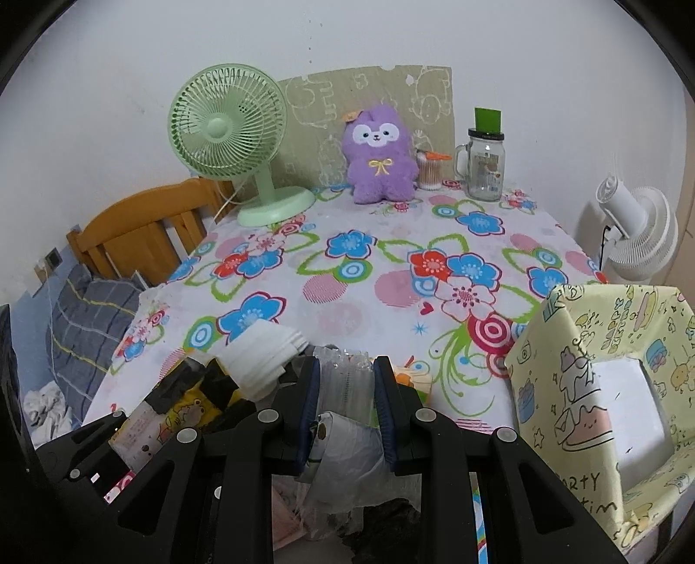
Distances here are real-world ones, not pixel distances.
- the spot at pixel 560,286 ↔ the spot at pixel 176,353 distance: 37 centimetres
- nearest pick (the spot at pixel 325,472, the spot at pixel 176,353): The spot at pixel 325,472
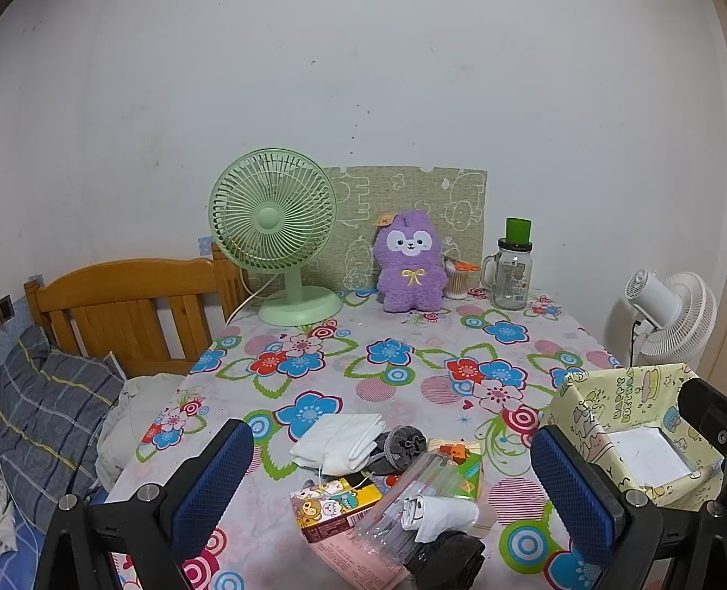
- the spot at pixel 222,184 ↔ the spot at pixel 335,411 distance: 39 centimetres
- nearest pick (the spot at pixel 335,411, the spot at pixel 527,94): The spot at pixel 335,411
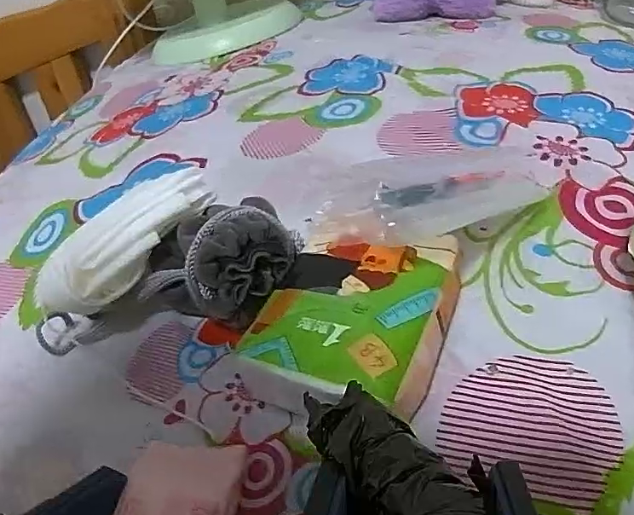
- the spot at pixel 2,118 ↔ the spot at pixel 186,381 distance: 84 centimetres
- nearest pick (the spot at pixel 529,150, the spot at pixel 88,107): The spot at pixel 529,150
